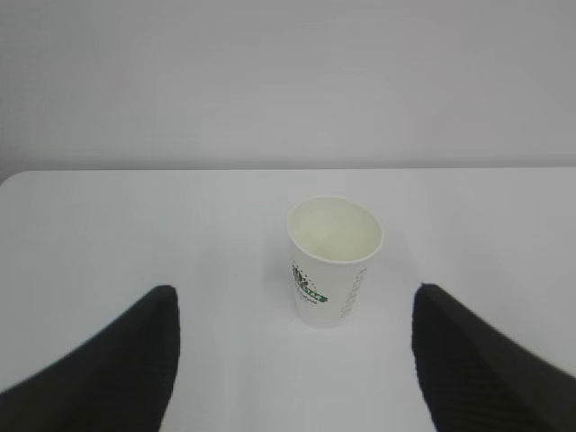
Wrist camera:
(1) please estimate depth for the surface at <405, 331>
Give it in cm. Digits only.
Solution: 44.6
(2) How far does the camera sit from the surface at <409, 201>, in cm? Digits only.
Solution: 60.0
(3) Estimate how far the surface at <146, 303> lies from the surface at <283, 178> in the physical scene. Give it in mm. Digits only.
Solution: 535
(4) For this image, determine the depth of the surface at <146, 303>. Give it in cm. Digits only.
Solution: 10.2
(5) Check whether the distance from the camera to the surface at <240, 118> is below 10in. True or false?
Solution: False.
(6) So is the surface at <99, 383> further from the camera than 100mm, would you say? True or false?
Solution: False.
